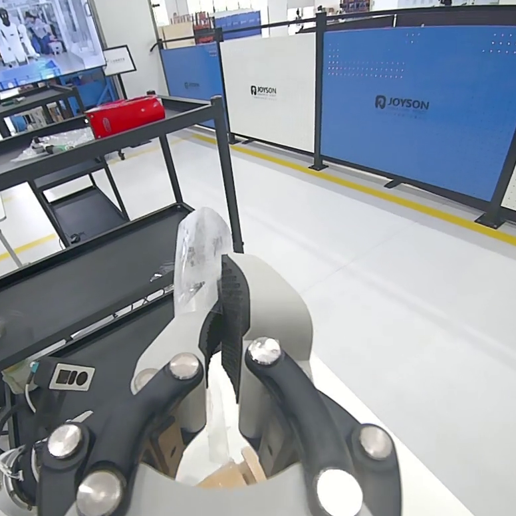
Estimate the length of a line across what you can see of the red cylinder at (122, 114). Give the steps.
Physical span: about 14.4 cm
Opposite edges: (90, 125), (161, 102)
Span in pixels = sqrt((161 - 90)^2 + (125 - 102)^2) = 75 px
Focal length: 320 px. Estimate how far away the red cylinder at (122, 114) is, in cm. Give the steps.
Depth = focal length * physical span / span in pixels = 320 * 14.4 / 75 = 61.4 cm
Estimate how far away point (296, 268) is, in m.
1.832
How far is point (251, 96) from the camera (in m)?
2.973
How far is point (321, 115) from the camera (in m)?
2.550
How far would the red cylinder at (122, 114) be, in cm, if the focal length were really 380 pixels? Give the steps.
Depth = focal length * physical span / span in pixels = 380 * 14.4 / 75 = 73.0 cm
